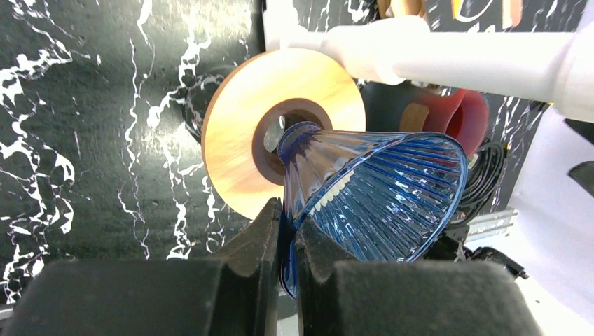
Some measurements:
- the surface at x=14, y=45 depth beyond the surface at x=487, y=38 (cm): 10.0
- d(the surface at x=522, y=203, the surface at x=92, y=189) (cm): 85.0
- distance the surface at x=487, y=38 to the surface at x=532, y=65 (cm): 2.6
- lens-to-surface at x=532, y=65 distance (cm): 11.0
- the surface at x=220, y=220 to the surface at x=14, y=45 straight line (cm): 24.0
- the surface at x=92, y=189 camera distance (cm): 28.6
